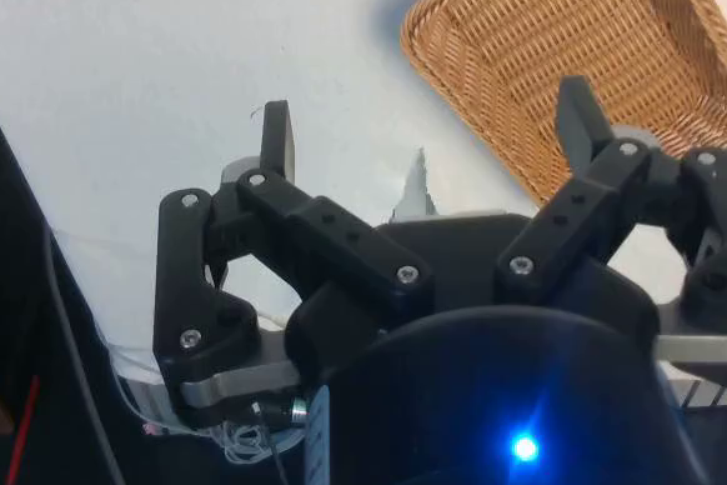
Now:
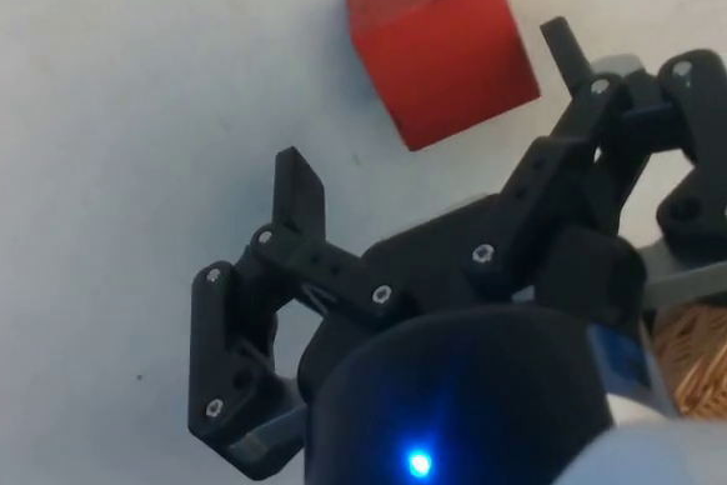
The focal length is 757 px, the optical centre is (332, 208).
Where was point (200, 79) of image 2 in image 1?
out of view
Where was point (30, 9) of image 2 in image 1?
out of view
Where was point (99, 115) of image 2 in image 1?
out of view
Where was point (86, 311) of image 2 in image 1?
out of view
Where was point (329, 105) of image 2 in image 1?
out of view
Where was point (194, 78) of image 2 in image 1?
out of view
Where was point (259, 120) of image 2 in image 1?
out of view
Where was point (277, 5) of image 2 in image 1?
out of view
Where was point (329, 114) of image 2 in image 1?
out of view
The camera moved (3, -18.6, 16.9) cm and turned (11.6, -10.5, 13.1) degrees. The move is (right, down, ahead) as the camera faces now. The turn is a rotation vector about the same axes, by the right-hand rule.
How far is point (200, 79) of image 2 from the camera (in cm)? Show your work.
In image 1: out of view, so can't triangulate
Depth ≈ 30.2 cm
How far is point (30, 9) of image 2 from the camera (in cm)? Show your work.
In image 1: out of view, so can't triangulate
Depth ≈ 28.6 cm
